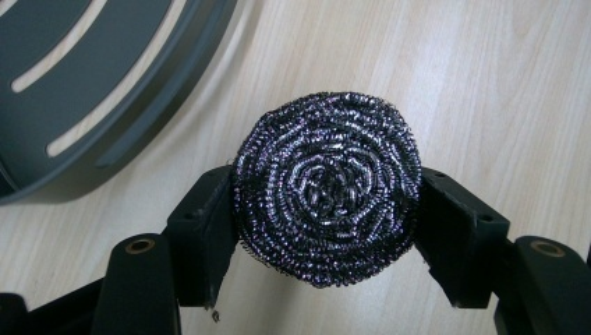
I'm wondering how far the spot at x=301, y=298 is from the round steel-wool scourer at x=328, y=189.
[a] 0.11 metres
[b] 0.24 metres
Answer: a
What depth would a depth sensor at the camera report for the spot at x=215, y=311?
[a] 0.16 metres
[b] 0.26 metres
[c] 0.10 metres
Answer: a
What's the depth of the round steel-wool scourer at x=328, y=189 in this frame?
[a] 0.07 metres
[b] 0.03 metres
[c] 0.02 metres
[d] 0.05 metres
Answer: a
Which object, the spot at x=561, y=251 or the spot at x=20, y=57, has more distance to the camera?
[a] the spot at x=20, y=57
[b] the spot at x=561, y=251
Answer: a
How far are the spot at x=20, y=57 and the spot at x=215, y=311 from each other?
[a] 0.09 metres
[b] 0.17 metres
[c] 0.04 metres
Answer: b
